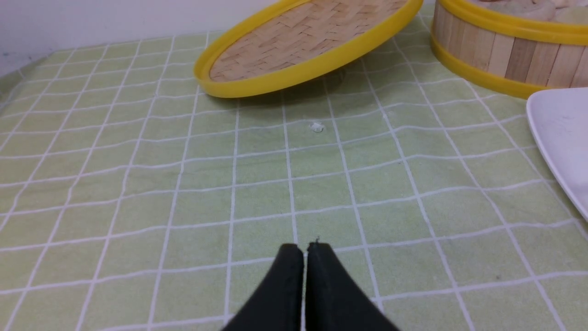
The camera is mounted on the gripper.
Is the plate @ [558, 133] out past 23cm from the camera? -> Yes
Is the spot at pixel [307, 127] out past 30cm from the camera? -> Yes
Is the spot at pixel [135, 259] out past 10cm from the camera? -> Yes
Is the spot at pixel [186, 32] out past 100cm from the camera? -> No
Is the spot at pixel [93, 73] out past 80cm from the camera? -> No
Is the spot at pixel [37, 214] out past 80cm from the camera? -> No
